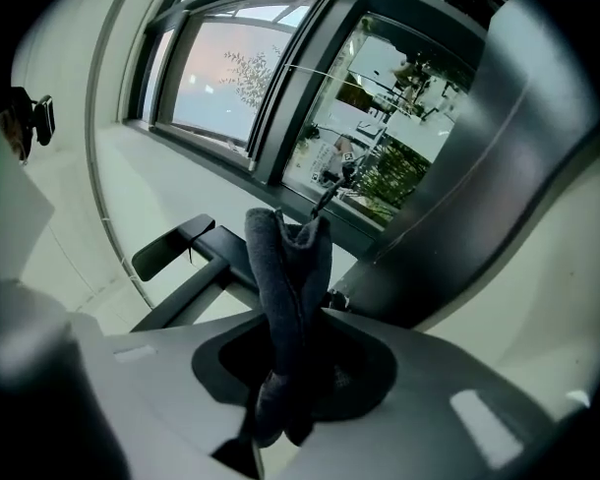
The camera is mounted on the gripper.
distance from camera to the spot at pixel (282, 151), in cm?
The spot at pixel (282, 151) sits about 43.5 cm away.
For this image, determine the depth of the spot at pixel (264, 177). (in cm)
Roughly 47.1 cm from the viewpoint.
What depth would a depth sensor at the camera report for the dark cloth at pixel (288, 251), in cm?
Somewhere near 9.0 cm.
please estimate depth for the spot at pixel (283, 199)
(in cm)
Depth: 46.3 cm.
Depth to the spot at pixel (364, 330), please. (in cm)
Roughly 6.6 cm from the viewpoint.
If I'm looking through this camera, how far away is the spot at pixel (398, 112), in cm?
33.3 cm, roughly.
Give me the range from the camera to the spot at pixel (211, 358). (in cm)
It's roughly 4.4 cm from the lens.
camera to the spot at pixel (319, 102) distance pls
(in cm)
Somewhere near 37.2 cm.
